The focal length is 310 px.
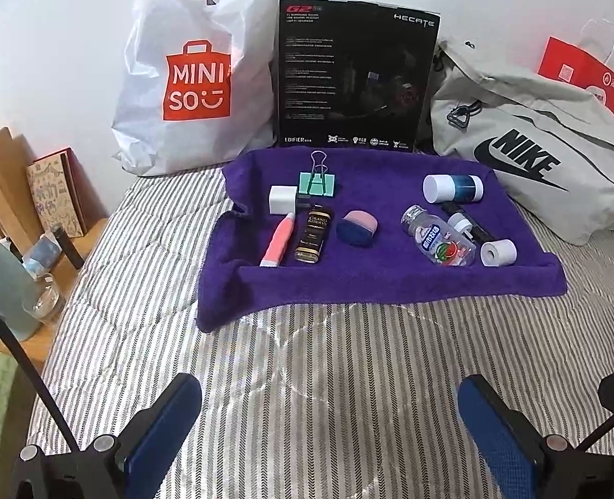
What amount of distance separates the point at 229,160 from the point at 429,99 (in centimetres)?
32.0

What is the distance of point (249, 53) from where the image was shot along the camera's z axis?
321 mm

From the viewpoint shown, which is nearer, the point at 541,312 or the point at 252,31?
the point at 541,312

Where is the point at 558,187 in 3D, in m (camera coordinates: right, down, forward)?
(0.333, -0.097, 0.313)

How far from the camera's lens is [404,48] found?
0.35m

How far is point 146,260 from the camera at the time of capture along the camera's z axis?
0.31 m

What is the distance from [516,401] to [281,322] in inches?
8.58

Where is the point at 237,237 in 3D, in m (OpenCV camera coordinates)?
(-0.064, -0.012, 0.285)

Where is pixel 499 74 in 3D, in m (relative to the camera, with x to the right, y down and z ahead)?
(0.248, -0.246, 0.313)

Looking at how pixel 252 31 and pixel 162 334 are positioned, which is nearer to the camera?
pixel 162 334

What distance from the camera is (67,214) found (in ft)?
1.91

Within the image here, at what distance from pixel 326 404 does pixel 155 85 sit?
41.0 cm

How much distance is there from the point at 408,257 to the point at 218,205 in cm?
23.2

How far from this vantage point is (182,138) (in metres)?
0.38

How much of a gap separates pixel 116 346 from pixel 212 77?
0.31 m

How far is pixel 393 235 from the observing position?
32.8 cm

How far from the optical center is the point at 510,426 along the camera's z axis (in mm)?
64

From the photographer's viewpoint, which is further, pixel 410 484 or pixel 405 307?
pixel 405 307

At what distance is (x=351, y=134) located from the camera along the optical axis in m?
0.45

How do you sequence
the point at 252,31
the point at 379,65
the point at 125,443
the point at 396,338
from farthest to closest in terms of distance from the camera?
the point at 379,65
the point at 252,31
the point at 396,338
the point at 125,443

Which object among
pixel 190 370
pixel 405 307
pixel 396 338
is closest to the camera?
pixel 190 370

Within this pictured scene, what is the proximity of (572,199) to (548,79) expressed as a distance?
0.18 m

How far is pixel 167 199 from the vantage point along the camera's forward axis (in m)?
0.39
